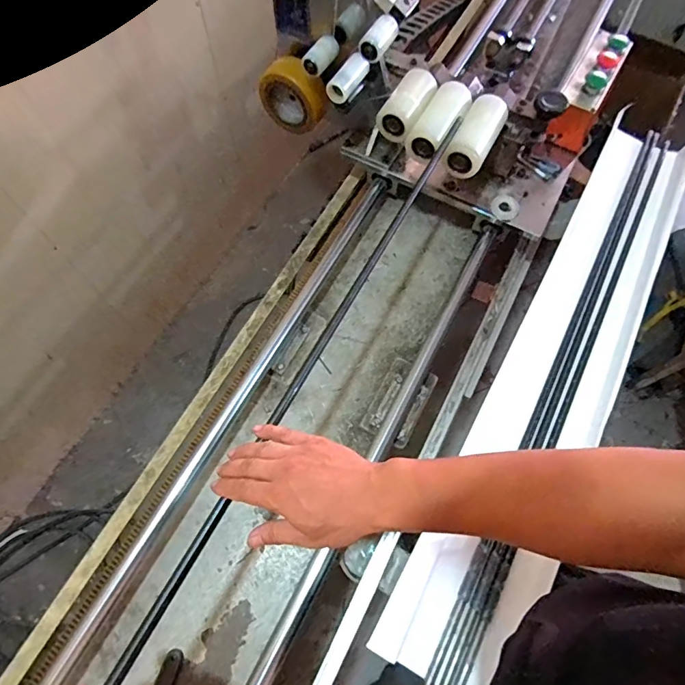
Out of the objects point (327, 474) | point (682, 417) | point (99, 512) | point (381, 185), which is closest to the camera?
point (327, 474)

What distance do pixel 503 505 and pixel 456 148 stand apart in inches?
20.48

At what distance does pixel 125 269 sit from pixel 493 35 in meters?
1.000

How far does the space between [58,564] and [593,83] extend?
1658 mm

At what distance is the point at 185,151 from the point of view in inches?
48.71

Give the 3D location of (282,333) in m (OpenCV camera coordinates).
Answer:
(-0.103, -0.015, 0.799)

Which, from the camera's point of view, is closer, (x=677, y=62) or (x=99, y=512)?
(x=99, y=512)

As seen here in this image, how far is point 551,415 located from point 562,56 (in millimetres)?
945

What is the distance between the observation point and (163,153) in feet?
3.816

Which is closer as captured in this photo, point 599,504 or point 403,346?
point 599,504

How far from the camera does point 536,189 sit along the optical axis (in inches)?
32.68

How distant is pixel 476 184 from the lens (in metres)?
0.822

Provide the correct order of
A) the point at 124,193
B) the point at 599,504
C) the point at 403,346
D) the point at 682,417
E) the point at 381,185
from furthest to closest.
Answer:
the point at 682,417
the point at 124,193
the point at 381,185
the point at 403,346
the point at 599,504

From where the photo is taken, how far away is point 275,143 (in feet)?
5.314

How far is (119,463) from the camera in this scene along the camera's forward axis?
1.384 meters

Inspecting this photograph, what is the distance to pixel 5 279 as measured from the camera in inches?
37.94

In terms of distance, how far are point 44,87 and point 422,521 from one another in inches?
37.61

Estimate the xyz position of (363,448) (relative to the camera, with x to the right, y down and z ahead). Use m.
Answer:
(0.034, 0.170, 0.746)

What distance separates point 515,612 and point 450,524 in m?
0.287

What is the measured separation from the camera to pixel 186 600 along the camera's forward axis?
2.152ft

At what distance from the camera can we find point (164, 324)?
4.833 feet

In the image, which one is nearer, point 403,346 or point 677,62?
point 403,346

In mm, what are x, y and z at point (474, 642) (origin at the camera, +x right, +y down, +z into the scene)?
(161, 365, 564)
